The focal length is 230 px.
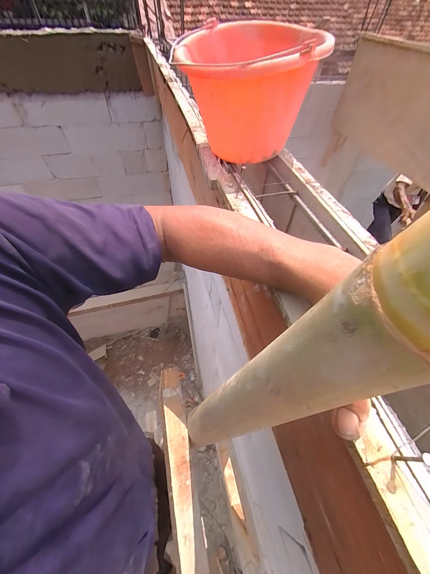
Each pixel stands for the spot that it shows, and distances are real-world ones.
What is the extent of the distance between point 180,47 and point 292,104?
0.215 meters

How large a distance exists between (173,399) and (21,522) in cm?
29.4

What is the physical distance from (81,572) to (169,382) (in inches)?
10.36

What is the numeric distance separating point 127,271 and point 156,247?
0.157 feet

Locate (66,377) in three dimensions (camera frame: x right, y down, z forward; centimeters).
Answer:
(-13.2, 8.1, 20.3)

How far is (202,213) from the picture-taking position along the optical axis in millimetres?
278

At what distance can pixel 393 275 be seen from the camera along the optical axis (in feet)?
0.303

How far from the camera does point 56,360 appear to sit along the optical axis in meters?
0.197

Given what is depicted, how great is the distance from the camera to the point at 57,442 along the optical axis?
17.7 centimetres

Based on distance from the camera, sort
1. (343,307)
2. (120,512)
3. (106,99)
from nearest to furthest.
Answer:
(343,307) → (120,512) → (106,99)

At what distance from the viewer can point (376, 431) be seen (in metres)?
0.176

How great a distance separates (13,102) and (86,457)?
87.33 inches

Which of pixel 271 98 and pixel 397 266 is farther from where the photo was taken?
pixel 271 98

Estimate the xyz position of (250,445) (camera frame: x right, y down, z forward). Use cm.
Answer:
(18.0, 79.8, 114.6)

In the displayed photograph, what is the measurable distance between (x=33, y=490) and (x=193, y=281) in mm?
2021

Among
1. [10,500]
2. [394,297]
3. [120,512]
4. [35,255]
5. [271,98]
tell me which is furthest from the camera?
[271,98]

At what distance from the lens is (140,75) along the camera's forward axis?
63.40 inches

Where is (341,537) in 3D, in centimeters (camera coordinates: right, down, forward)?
(14.5, 28.7, 26.1)

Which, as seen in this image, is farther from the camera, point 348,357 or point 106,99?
point 106,99

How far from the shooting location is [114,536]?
0.815 feet

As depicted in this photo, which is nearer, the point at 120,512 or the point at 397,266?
the point at 397,266

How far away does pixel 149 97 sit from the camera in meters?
1.686

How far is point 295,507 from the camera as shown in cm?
91.2
